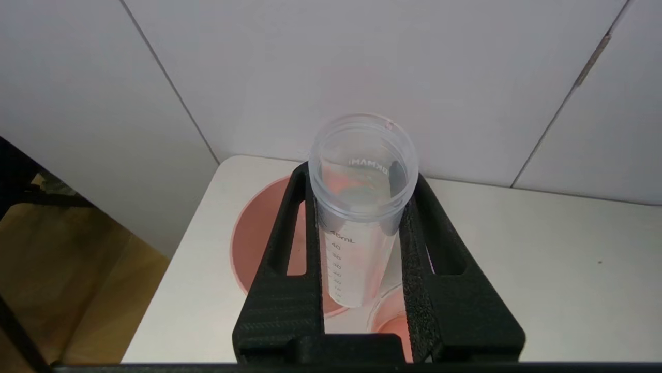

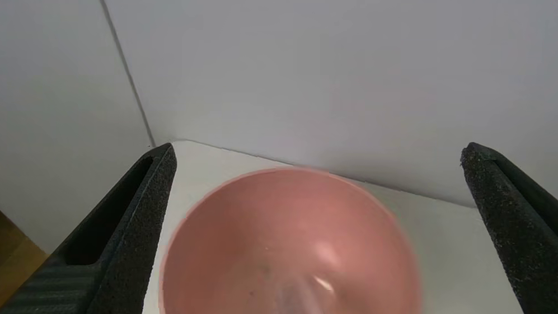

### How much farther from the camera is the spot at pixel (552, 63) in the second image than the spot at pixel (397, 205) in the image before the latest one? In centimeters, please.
12.1 centimeters.

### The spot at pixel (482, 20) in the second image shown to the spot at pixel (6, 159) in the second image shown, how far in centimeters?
Around 56.4 centimeters.

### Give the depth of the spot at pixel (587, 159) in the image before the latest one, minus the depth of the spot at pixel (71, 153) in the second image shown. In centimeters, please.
-9.5 centimeters.

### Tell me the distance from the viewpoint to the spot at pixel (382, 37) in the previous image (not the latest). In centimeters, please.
Around 27.7 centimeters.

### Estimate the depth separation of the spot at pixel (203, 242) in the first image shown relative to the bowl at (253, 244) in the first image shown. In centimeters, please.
Around 6.6 centimeters.

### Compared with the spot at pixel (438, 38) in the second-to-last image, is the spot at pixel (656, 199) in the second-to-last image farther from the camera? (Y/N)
Y.

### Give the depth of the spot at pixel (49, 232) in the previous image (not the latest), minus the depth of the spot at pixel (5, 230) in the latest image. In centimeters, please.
19.1 centimeters.

